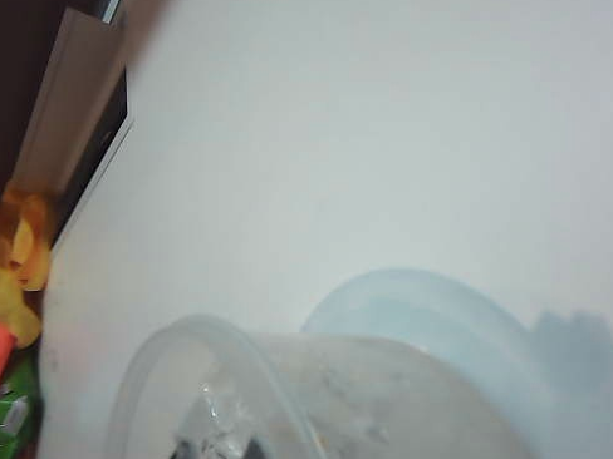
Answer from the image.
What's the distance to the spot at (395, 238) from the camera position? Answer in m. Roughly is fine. ~0.20 meters
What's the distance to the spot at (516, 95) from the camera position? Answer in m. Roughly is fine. ~0.17 meters
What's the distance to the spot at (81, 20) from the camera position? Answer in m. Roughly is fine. ~0.50 meters
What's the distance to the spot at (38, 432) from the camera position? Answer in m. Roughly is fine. ~0.73 meters
